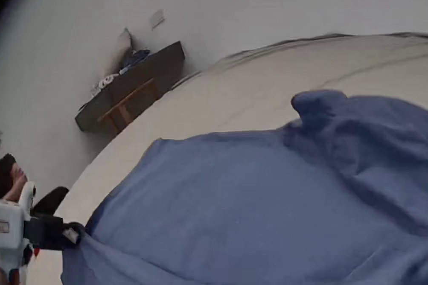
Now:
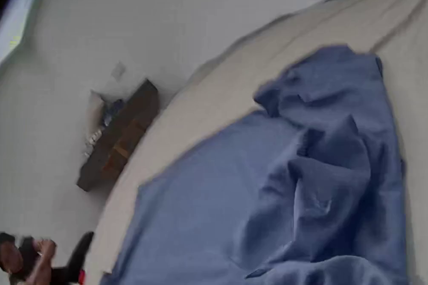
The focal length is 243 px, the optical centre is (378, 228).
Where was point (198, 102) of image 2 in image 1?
[208, 109]
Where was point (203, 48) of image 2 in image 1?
[244, 36]
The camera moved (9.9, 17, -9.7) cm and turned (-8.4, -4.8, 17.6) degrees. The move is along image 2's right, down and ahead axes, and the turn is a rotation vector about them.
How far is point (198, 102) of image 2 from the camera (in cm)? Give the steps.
In image 1: (208, 109)
Lens distortion: too large to triangulate
Depth by eye ≈ 56.5 cm
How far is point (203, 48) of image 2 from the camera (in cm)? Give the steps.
In image 1: (244, 36)
Lens distortion: too large to triangulate
Depth by eye ≈ 93.4 cm
